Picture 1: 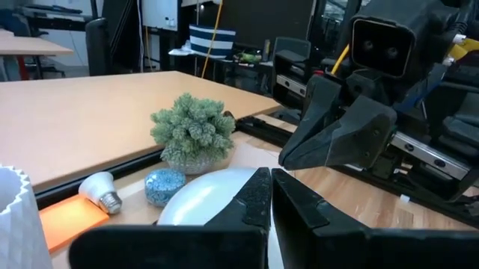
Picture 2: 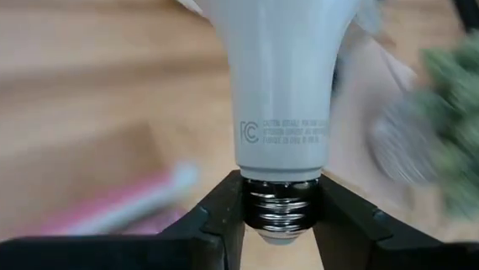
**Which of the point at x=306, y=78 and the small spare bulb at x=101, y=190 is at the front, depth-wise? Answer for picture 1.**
point at x=306, y=78

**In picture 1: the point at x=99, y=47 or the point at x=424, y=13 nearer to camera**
point at x=424, y=13

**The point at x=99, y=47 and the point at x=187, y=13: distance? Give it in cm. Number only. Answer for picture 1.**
272.0

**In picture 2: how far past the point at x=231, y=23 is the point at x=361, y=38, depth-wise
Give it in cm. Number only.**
23.1

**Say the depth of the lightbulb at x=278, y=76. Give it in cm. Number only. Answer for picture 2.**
7.6

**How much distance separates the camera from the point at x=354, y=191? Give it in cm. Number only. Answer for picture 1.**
46.9

